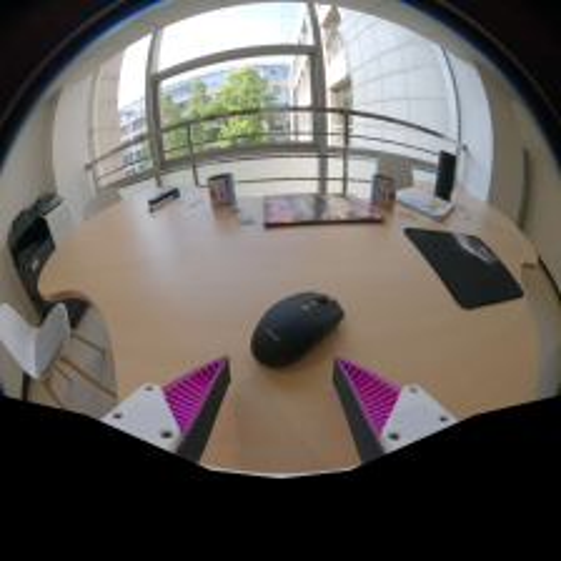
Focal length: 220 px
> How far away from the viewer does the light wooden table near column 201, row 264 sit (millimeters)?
Maybe 353 mm.
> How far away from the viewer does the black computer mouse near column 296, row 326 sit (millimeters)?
Maybe 202 mm.
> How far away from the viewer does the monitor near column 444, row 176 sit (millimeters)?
Maybe 600 mm.
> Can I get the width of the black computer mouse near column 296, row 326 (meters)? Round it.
About 0.05 m.
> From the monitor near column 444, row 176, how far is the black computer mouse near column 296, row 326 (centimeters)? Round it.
Roughly 87 cm in a straight line.
